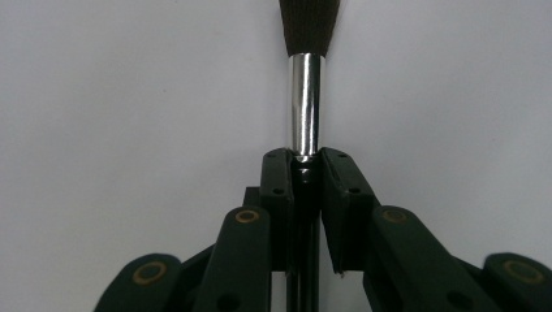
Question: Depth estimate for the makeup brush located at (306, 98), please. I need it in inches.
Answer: 3.5 in

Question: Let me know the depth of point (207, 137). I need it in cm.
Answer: 11.4 cm

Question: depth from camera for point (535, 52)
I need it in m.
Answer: 0.111 m

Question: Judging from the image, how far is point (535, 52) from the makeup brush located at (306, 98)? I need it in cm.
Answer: 9.8 cm

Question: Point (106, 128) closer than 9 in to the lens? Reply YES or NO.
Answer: YES

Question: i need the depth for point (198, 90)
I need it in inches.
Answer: 4.5 in

